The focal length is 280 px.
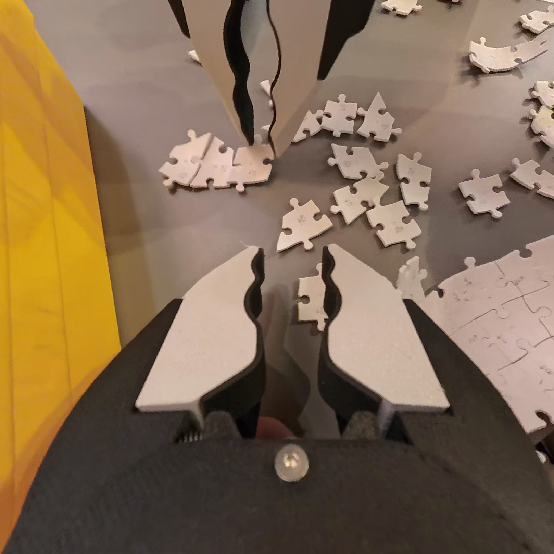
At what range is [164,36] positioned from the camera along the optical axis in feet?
0.76

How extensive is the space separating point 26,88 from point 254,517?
190 millimetres

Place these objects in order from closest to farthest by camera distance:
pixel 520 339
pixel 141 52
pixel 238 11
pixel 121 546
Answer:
1. pixel 121 546
2. pixel 238 11
3. pixel 520 339
4. pixel 141 52

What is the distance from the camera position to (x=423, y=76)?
0.707 ft

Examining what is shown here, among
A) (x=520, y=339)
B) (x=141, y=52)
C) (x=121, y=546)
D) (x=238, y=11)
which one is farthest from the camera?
(x=141, y=52)

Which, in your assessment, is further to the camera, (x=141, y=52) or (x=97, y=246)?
(x=141, y=52)

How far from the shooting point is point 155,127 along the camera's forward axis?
8.01 inches

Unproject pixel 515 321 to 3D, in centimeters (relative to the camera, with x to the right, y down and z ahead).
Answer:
(13.7, 2.5, 15.0)

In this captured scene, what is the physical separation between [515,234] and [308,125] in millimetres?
161

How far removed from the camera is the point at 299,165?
0.19 m

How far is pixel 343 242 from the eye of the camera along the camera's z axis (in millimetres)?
175

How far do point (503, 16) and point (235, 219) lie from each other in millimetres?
317

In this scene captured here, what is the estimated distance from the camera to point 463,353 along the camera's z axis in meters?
0.07

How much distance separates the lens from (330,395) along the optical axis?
0.07m

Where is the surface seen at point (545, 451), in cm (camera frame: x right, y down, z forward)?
(24.9, 16.1, 24.3)

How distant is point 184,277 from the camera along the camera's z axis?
170 millimetres

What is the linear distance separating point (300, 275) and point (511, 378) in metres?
0.13

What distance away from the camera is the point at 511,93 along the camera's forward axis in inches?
8.22

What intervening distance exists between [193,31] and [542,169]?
9.56 inches

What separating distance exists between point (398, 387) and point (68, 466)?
0.07 meters

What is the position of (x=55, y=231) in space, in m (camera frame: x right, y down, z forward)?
(-0.094, -0.020, 0.124)

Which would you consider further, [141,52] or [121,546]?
[141,52]

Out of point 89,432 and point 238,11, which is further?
point 238,11
